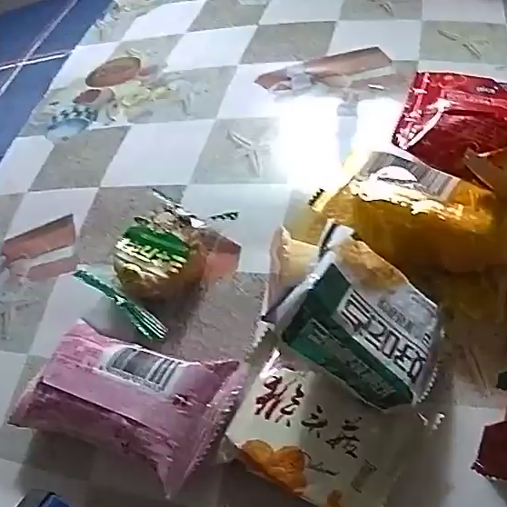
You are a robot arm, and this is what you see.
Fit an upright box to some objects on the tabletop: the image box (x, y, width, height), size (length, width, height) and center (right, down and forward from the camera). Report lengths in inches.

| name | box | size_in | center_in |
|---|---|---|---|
| pink snack package | [9, 321, 235, 174] | [4.1, 2.4, 1.5] | [-2.4, 2.6, 9.7] |
| gold green wrapped candy | [113, 216, 93, 85] | [1.9, 1.6, 0.9] | [-2.0, 0.3, 11.7] |

